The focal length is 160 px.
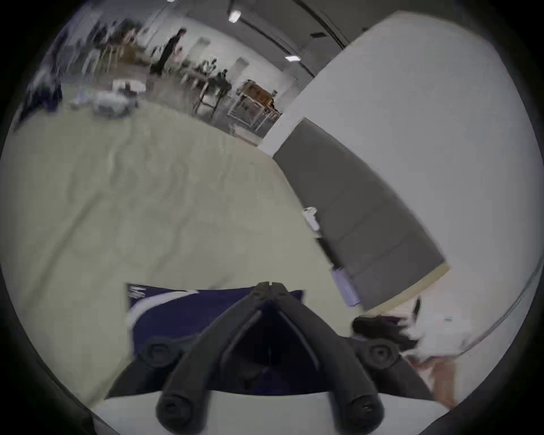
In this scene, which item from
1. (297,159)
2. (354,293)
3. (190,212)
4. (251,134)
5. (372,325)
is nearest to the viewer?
(372,325)

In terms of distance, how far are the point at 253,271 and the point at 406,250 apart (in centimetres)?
53.3

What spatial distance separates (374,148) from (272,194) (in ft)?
1.800

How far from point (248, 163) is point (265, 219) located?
373mm

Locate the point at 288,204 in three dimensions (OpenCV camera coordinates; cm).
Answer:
(7.3, -6.3, 72.9)

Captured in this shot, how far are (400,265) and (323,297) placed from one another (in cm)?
31.3

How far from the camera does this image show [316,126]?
0.885m

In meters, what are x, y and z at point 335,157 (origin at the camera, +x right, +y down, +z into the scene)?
(0.322, -0.308, 0.739)

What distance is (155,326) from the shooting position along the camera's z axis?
0.151 meters

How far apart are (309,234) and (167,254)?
53.6 cm

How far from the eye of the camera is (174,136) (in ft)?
1.668

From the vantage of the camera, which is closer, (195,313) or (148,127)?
(195,313)

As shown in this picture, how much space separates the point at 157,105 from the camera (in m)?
0.591

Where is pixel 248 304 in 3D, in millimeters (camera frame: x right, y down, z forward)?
(-13, 49, 82)

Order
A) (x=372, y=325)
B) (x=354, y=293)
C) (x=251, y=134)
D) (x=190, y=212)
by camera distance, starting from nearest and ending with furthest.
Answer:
(x=372, y=325) → (x=190, y=212) → (x=354, y=293) → (x=251, y=134)

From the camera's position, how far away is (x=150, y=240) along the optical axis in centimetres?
24.4

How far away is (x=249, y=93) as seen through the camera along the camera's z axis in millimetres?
3238

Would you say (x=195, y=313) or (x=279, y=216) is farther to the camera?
(x=279, y=216)

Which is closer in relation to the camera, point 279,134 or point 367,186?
point 367,186

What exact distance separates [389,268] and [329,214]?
35.8cm

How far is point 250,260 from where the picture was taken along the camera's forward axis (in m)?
0.375

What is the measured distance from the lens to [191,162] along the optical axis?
1.566 ft

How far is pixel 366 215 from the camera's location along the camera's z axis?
0.583 m
